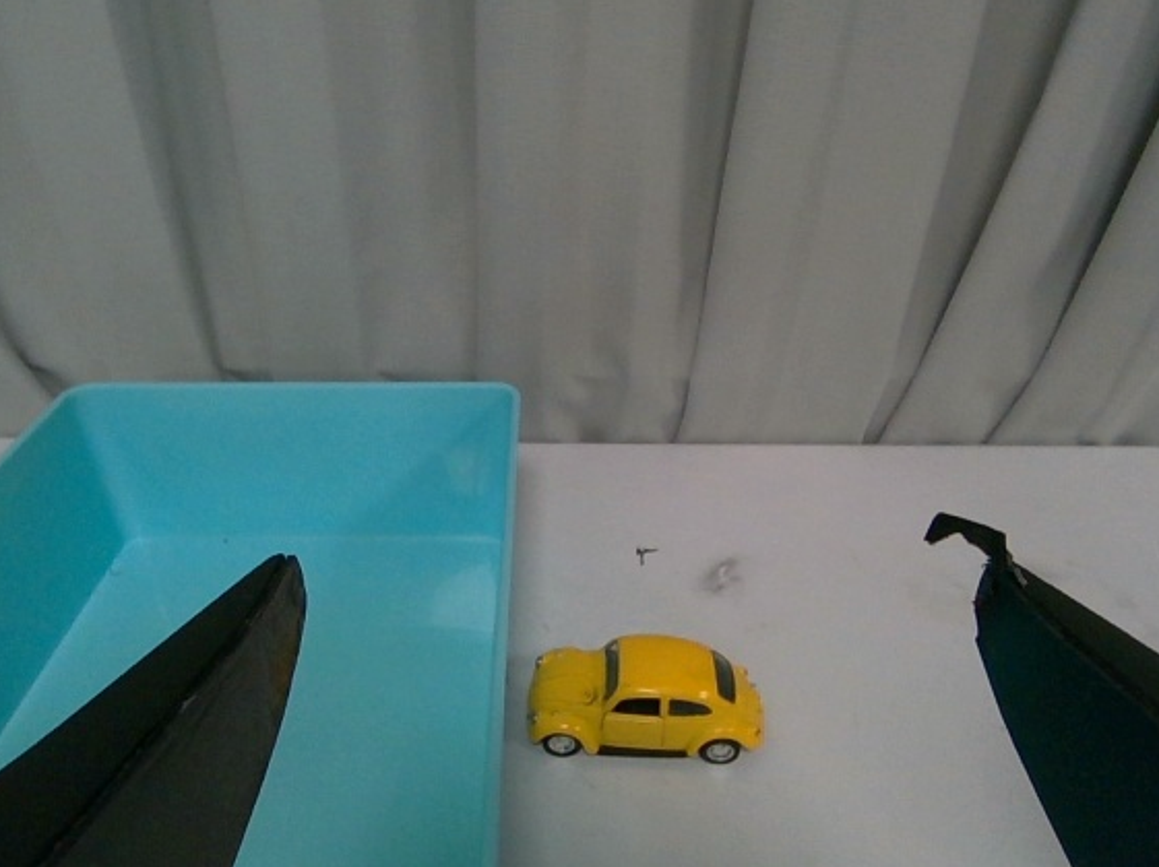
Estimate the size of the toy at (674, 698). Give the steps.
True size ≈ 10.3 cm
Endpoints: (530, 693), (761, 702)
Apparent size = √((761 - 530)² + (702 - 693)²) = 231 px
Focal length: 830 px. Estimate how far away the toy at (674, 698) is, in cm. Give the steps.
Depth = focal length · true size / apparent size = 830 · 10.3 / 231 = 37.0 cm
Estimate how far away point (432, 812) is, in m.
0.34
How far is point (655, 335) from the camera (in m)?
0.51
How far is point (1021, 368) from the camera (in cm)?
53.8
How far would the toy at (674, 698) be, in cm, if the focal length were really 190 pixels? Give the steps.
Depth = focal length · true size / apparent size = 190 · 10.3 / 231 = 8.5 cm
